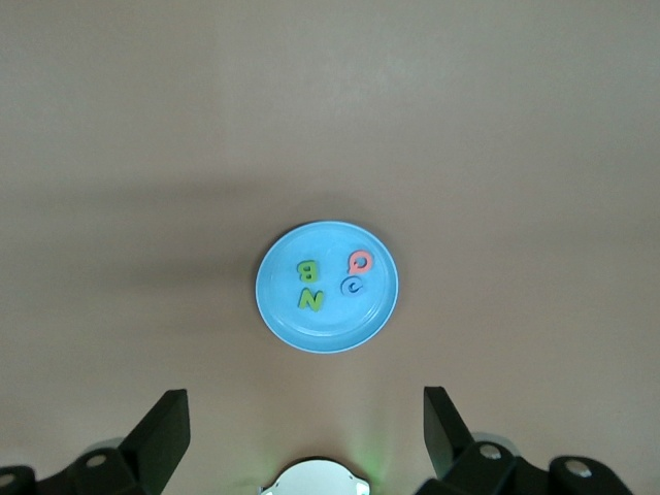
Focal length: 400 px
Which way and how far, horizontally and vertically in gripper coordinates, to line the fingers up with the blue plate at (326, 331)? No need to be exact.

1 cm to the right and 11 cm down

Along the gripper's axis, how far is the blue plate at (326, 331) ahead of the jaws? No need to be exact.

42 cm

